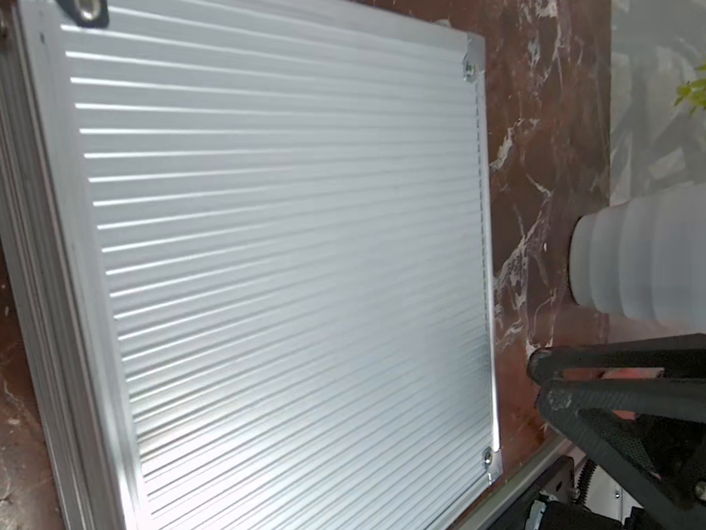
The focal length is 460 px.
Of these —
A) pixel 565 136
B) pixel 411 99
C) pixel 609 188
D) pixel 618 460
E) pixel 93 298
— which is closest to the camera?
pixel 93 298

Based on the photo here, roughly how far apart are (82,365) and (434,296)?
0.151 meters

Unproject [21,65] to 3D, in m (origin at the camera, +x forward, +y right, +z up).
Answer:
(0.088, -0.068, 0.039)

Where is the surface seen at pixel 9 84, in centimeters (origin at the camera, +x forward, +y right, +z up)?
(9.6, -7.8, 3.9)

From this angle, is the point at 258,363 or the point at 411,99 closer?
the point at 258,363

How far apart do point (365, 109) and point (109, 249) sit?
103 millimetres

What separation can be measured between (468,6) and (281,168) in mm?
290

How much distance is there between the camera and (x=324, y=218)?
15.5cm

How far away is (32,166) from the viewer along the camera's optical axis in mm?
95

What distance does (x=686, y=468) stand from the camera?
0.222m

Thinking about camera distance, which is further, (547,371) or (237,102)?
(547,371)

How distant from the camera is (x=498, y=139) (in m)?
0.415

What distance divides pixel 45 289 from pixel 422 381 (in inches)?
5.98

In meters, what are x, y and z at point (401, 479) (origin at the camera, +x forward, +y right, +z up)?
(0.193, 0.019, -0.082)

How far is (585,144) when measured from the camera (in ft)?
1.900

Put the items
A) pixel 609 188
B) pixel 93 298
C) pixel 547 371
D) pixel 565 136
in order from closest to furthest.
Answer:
pixel 93 298
pixel 547 371
pixel 565 136
pixel 609 188

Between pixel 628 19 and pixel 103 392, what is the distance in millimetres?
748

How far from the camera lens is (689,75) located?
651mm

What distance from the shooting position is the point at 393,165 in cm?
18.5

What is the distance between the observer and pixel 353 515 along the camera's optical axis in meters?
0.169

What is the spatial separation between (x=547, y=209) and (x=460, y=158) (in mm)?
301

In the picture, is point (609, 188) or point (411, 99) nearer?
point (411, 99)

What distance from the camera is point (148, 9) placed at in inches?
4.33
